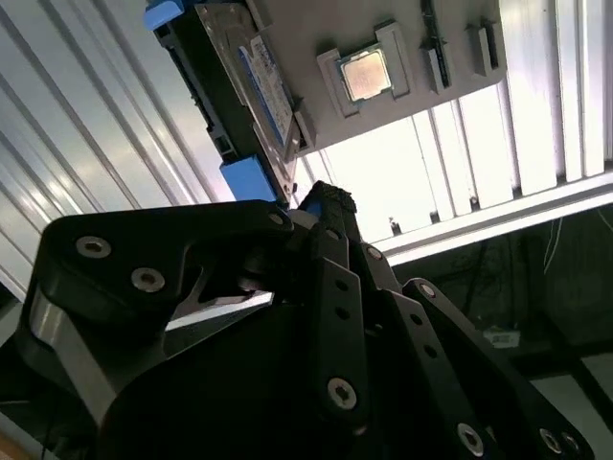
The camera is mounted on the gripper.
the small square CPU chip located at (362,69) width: 0.033 metres.
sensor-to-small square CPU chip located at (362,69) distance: 0.294 metres.
